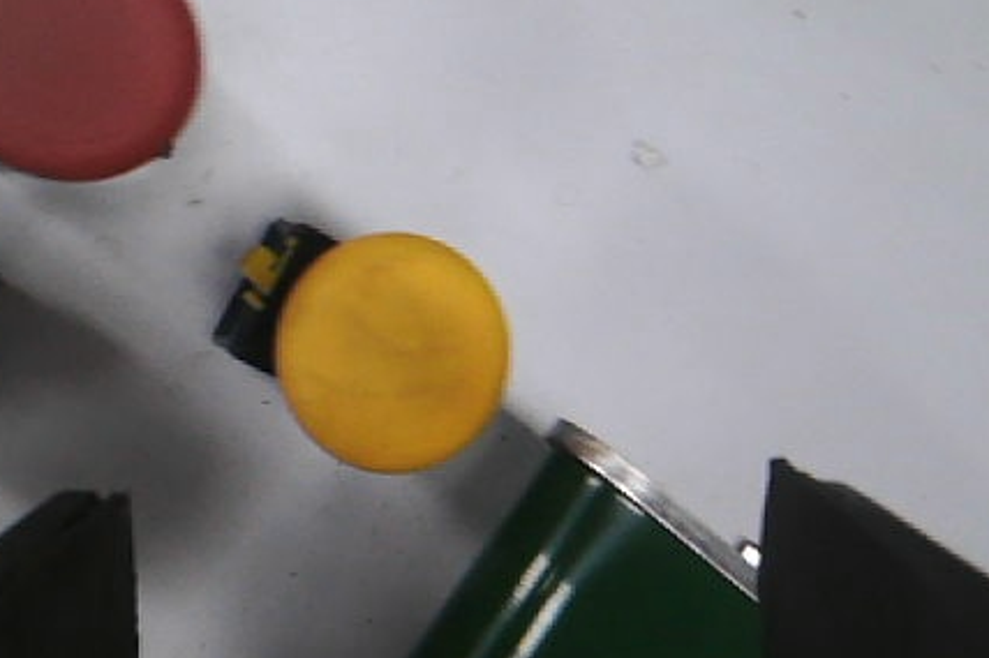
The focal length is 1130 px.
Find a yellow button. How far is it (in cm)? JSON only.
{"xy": [391, 333], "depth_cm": 17.8}
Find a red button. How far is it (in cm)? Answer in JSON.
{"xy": [58, 38], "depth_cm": 16.0}
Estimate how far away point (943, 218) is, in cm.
30.1
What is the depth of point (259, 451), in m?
0.246
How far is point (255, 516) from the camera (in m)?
0.246
